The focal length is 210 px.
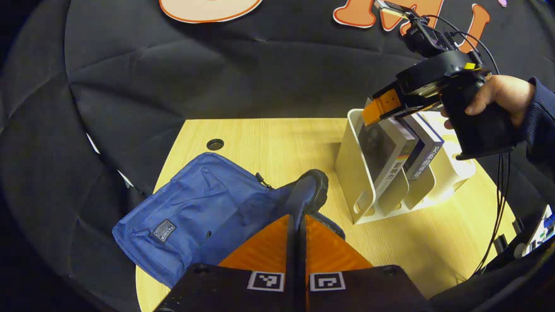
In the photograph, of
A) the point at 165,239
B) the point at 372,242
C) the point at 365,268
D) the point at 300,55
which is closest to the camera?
the point at 365,268

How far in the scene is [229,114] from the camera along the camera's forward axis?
0.67m

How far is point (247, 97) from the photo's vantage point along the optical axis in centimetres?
61.5

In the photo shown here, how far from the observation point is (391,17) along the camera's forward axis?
35.5 centimetres

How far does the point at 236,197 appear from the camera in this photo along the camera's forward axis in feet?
1.22

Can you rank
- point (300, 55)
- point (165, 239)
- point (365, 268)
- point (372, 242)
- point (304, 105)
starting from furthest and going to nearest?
1. point (304, 105)
2. point (300, 55)
3. point (372, 242)
4. point (165, 239)
5. point (365, 268)

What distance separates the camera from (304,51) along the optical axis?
1.567 ft

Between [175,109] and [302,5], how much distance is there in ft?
1.78

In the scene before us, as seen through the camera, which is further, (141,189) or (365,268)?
(141,189)

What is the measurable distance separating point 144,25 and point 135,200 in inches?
29.54

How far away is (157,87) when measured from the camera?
0.52m

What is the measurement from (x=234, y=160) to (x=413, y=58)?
0.68 meters

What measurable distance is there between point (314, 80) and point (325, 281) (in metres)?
0.60

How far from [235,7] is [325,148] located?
525 mm

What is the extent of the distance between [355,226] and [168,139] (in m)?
0.69

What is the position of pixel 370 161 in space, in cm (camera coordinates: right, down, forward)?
(20.0, 1.7, 39.9)

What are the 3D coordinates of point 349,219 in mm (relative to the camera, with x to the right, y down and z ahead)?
(165, 174, 431)

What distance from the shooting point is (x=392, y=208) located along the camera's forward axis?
392 mm

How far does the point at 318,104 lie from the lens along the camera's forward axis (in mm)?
648

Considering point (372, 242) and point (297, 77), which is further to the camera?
point (297, 77)

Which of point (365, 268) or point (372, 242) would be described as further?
point (372, 242)

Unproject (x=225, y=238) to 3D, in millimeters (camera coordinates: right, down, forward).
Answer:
(-87, 157, 301)

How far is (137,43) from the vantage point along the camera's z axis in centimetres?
37.1
